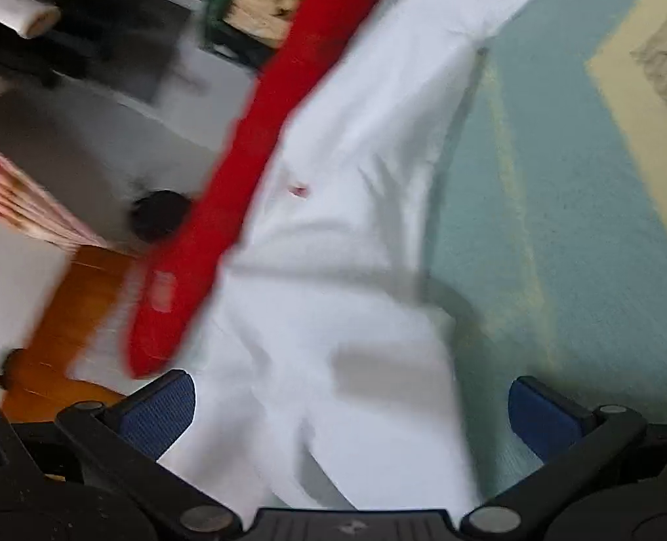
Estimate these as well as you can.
Say the depth of point x=307, y=35. (Unit: m) Leave out the unit.
0.708
How far is point x=571, y=207 away from point x=309, y=19 (m)? Leave out the unit.
0.684
Depth reading at point x=309, y=19 (m)? Leave out the unit.
0.698
